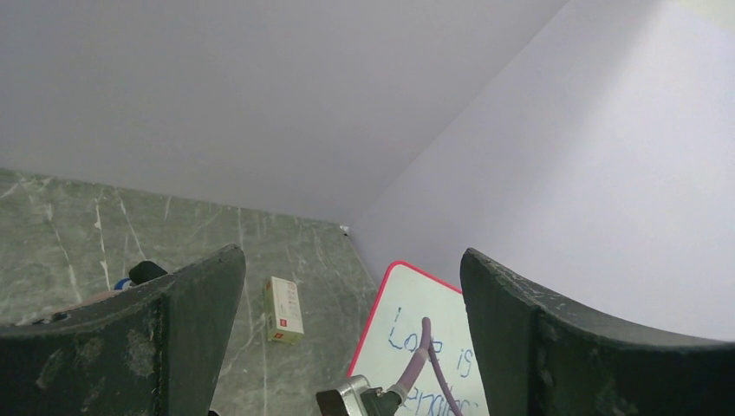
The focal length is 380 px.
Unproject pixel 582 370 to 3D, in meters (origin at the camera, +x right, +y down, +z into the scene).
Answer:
(0.039, 0.029, 0.067)

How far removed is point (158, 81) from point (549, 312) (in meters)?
0.60

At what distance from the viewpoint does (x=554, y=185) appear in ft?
2.58

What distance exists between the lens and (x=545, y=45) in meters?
0.83

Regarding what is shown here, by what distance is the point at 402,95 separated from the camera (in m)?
0.80

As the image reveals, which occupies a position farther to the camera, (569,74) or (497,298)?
(569,74)

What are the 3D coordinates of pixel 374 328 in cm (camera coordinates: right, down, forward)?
(1.3, 18.2, 57.5)

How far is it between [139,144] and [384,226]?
62.7cm

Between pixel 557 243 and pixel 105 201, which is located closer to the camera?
pixel 105 201

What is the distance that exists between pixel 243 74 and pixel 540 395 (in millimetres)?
616

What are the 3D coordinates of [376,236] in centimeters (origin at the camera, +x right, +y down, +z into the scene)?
(2.8, 7.2, 105.6)

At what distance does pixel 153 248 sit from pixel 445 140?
2.285ft

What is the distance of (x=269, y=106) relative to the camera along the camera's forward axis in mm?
659

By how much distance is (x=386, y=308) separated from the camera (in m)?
0.59

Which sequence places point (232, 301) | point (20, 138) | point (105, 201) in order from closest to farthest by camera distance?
point (232, 301), point (20, 138), point (105, 201)

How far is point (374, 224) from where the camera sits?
106.4 cm

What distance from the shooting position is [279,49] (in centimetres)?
58.8

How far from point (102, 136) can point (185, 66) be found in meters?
0.17

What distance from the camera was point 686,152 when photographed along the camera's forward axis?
0.66 meters

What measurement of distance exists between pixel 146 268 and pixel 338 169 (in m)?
0.48

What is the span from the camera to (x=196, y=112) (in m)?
0.60

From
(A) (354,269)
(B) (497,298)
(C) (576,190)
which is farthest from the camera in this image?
(A) (354,269)

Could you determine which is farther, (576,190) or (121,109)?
(576,190)
